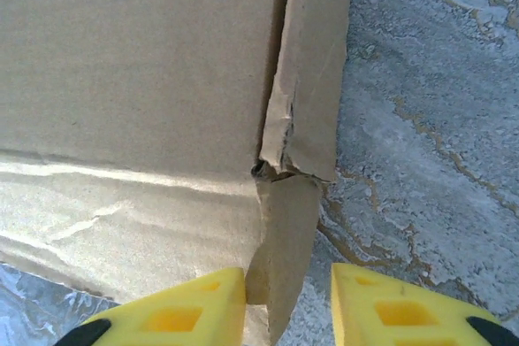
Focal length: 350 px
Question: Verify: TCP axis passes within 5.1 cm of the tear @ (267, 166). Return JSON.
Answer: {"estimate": true}

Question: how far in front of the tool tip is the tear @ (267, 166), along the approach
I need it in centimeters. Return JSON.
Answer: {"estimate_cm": 0.9}

